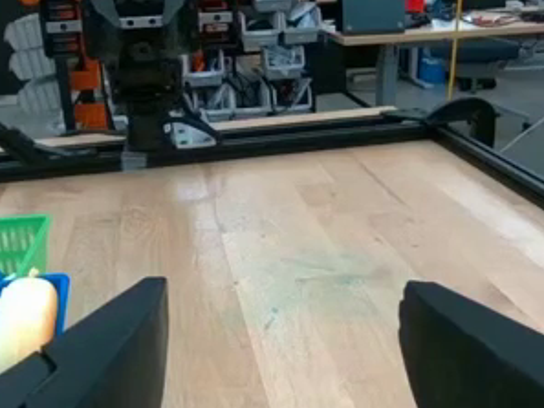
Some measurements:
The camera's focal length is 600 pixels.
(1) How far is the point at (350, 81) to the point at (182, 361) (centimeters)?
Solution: That's roughly 381.8 centimeters.
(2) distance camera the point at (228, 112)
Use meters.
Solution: About 2.317 meters.
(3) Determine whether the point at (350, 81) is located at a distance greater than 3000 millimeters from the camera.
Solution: Yes
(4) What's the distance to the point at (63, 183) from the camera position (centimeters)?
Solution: That's 68.2 centimeters.
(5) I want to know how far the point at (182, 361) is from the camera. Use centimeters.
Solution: About 37.4 centimeters from the camera.
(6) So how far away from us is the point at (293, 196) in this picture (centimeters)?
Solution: Depth: 62.1 centimeters.
